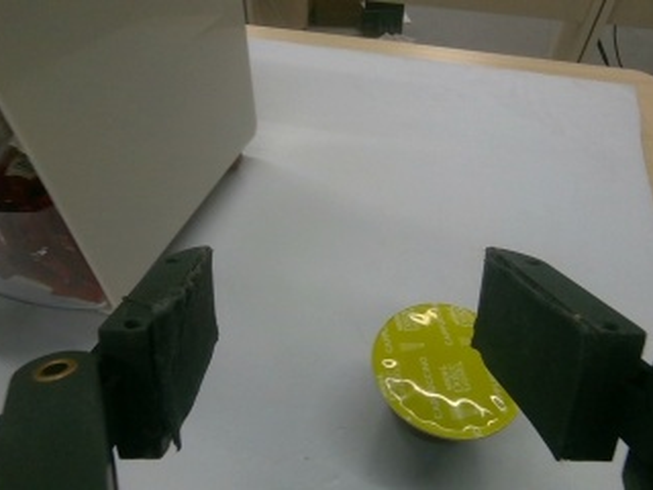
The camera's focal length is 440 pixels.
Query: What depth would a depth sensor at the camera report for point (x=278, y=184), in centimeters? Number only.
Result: 28.4
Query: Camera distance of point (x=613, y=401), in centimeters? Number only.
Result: 7.1
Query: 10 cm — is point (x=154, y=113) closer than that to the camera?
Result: No.
